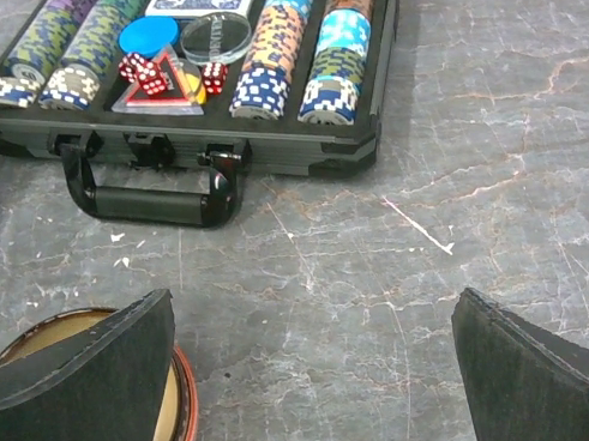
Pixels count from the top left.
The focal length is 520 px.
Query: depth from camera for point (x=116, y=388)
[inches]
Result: The depth is 4.2 inches.
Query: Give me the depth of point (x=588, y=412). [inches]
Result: It's about 2.8 inches away.
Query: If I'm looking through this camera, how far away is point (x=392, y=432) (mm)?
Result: 304 millimeters.
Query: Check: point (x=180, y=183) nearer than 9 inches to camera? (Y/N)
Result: N
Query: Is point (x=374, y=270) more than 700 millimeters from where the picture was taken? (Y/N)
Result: N
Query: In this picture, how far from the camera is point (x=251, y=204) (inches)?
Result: It's 16.1 inches away.
